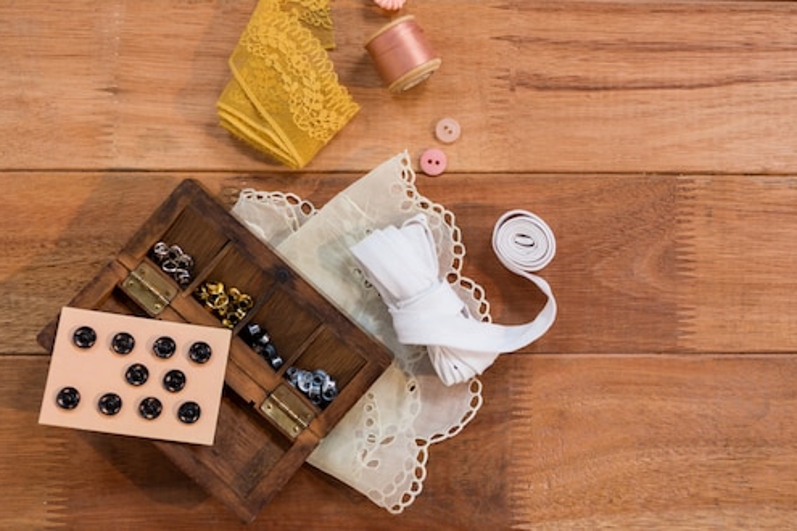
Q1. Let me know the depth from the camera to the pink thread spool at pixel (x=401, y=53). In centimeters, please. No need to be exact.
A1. ~77 cm

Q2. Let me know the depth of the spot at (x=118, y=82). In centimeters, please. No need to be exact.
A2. ~80 cm

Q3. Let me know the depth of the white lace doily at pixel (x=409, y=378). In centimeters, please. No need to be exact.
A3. ~77 cm

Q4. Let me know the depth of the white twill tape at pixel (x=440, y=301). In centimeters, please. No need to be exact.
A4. ~75 cm

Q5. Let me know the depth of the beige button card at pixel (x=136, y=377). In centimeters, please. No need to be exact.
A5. ~72 cm

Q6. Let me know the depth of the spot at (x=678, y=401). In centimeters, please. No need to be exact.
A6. ~80 cm

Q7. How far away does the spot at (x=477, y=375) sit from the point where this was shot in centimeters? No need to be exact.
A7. ~78 cm

